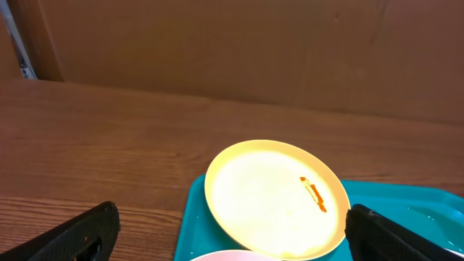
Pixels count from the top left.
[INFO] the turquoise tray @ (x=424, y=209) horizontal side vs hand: right
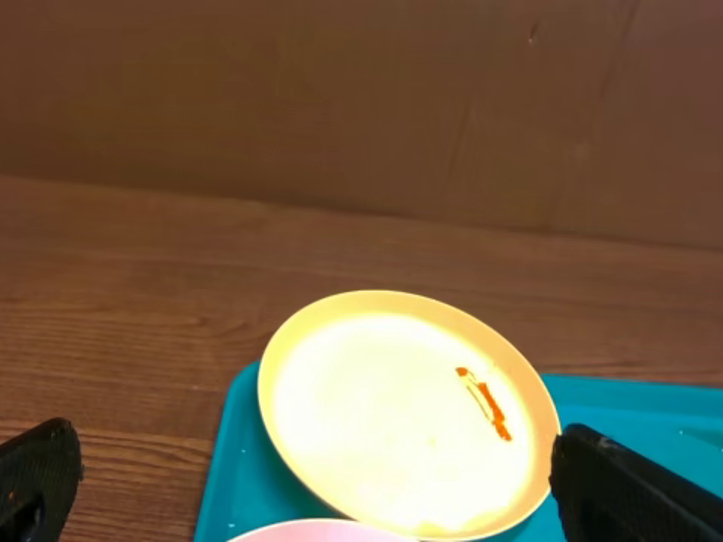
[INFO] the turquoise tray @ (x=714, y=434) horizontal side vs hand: right
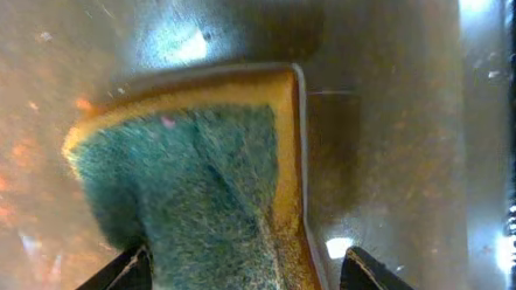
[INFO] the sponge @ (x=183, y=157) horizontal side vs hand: left
